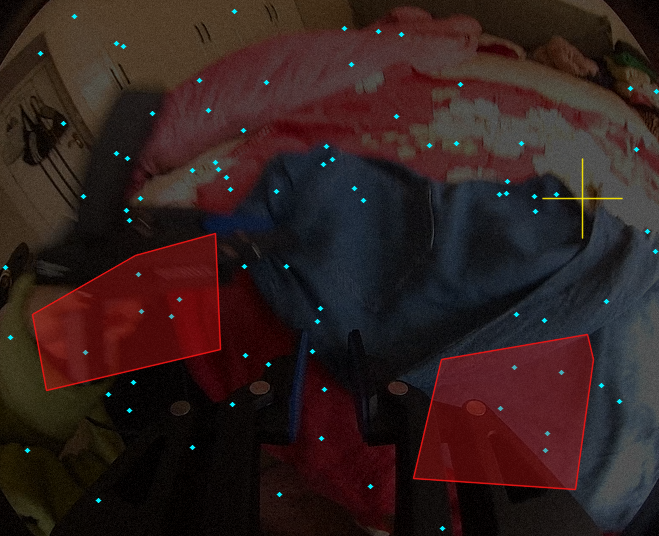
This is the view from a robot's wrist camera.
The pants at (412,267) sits 16.0 cm from the camera.
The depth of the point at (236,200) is 31.0 cm.
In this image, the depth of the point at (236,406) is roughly 6.5 cm.
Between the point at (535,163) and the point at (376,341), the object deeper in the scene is the point at (535,163).
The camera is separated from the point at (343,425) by 13.7 cm.
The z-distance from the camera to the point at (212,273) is 11.8 cm.
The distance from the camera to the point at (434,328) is 14.1 cm.
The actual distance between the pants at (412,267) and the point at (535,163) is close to 21.6 cm.
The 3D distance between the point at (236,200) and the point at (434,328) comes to 27.5 cm.
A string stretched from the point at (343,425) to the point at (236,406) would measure 9.7 cm.
